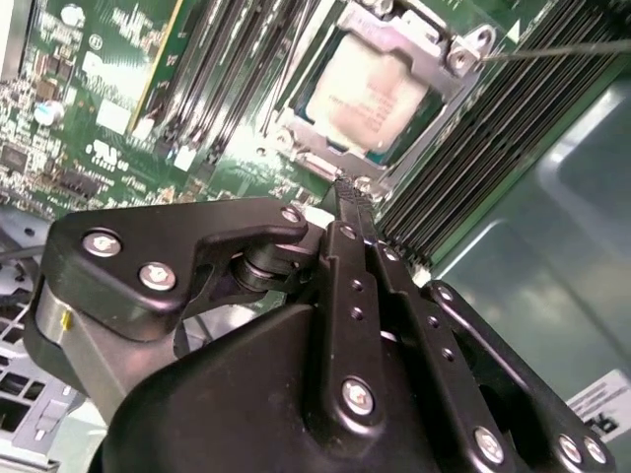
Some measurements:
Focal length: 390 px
Question: Give the depth of the spot at pixel (x=572, y=329) relative to the camera. In inches, please.
Answer: 5.6

Question: Depth to the spot at pixel (x=439, y=30), please. In inches, please.
Answer: 6.2

Question: i need the depth for the thin lever near (x=563, y=50)
In inches, please.
Answer: 5.0

Question: Less than 10 inches between the lens and the cpu near (x=381, y=98)? (Y/N)
Answer: Y

Question: I'm wondering how far the spot at pixel (x=572, y=329) is from the cpu near (x=381, y=98). In inches, please.
Answer: 4.7

